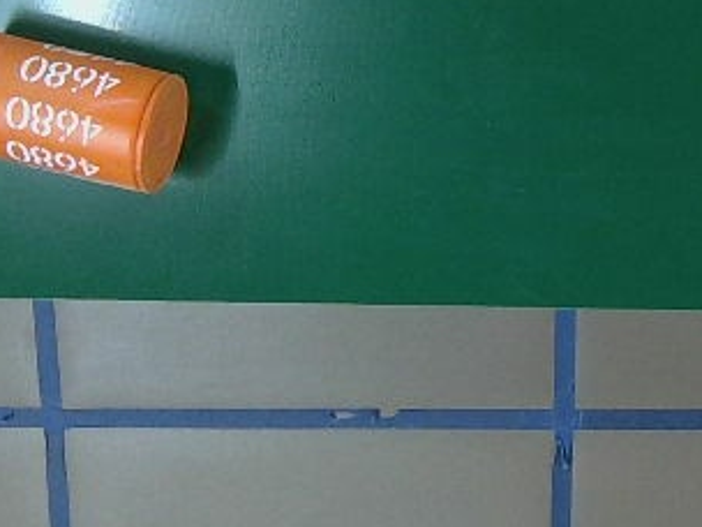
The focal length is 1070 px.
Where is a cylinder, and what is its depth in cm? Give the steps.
Position in the image: (31, 102)
Edges: (42, 170), (71, 50)
Apparent span = √((71 - 42)² + (170 - 50)²) = 123 px
Actual span ≈ 4.6 cm
Distance = focal length × actual span / apparent span = 1070 × 4.6 / 123 = 40.0 cm
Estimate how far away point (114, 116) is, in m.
0.393
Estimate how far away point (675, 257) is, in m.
0.425
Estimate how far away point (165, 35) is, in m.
0.417
